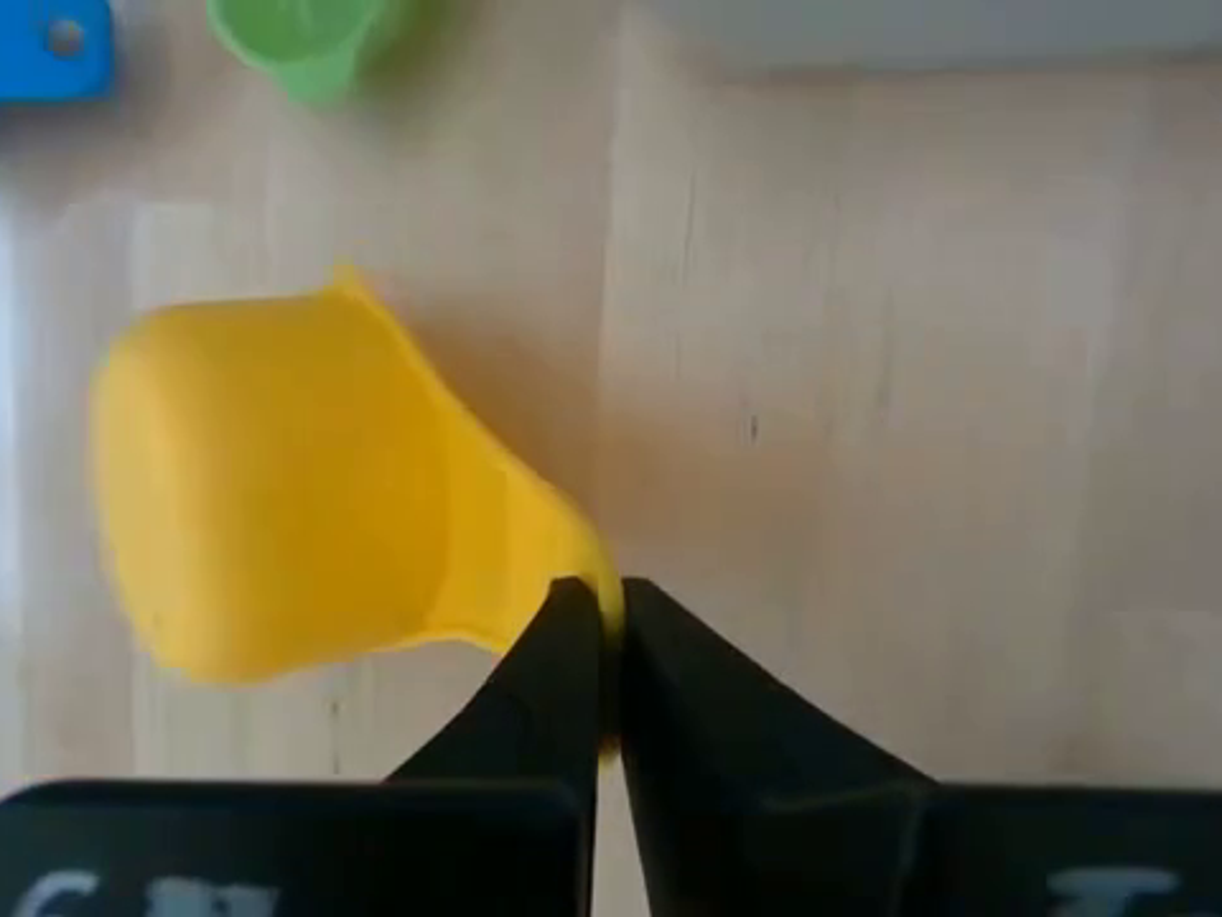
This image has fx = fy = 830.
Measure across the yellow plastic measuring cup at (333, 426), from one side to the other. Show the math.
Actual size ≈ 7.0 cm
Opposite edges: (308, 296), (378, 648)
Apparent size = √((378 - 308)² + (648 - 296)²) = 359 px
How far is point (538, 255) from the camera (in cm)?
18.7
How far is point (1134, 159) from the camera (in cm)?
14.3
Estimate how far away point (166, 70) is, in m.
0.224
